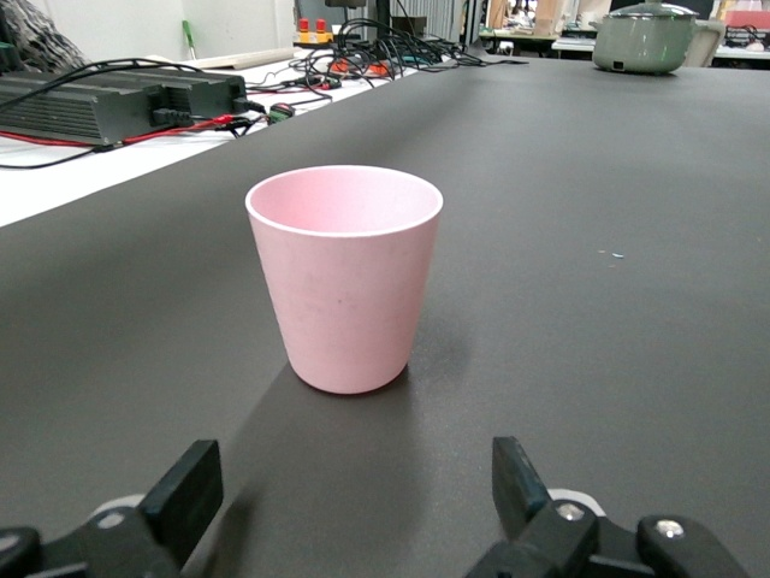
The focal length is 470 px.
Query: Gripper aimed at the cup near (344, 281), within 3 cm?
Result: No.
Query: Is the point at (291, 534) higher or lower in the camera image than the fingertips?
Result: Lower.
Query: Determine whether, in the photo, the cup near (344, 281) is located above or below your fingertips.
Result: Above.
